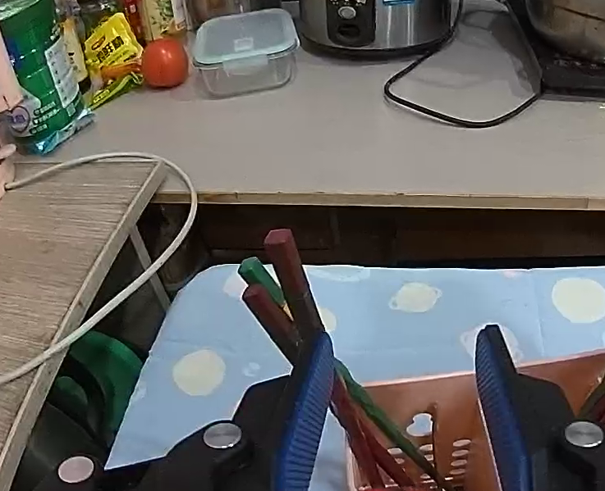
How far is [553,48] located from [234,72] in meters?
0.449

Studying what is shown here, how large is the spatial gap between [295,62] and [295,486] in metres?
0.748

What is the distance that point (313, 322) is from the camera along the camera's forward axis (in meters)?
0.160

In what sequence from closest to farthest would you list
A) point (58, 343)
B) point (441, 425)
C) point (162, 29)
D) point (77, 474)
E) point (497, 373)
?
point (77, 474) → point (497, 373) → point (441, 425) → point (58, 343) → point (162, 29)

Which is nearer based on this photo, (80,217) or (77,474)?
(77,474)

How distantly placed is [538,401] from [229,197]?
468mm

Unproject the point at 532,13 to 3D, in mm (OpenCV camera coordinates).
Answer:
(324, -339, 620)

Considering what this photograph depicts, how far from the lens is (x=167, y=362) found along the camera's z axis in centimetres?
42.8

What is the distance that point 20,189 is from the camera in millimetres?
539

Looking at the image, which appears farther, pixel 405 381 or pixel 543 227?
pixel 543 227

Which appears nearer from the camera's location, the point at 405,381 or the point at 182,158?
the point at 405,381

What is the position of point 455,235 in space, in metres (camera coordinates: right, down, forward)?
(0.191, -0.012, 0.614)

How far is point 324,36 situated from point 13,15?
0.447 m

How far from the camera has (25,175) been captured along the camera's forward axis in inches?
21.96

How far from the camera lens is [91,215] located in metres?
0.480

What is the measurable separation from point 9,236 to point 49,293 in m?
0.124

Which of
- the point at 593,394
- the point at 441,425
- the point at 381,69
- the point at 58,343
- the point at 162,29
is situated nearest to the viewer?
the point at 593,394

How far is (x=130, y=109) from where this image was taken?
705 mm

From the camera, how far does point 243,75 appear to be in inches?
25.78

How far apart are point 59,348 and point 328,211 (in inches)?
14.00

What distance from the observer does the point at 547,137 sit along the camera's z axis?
0.529 m

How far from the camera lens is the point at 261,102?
0.661 metres

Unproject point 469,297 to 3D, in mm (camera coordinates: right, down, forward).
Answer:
(146, 47, 425)
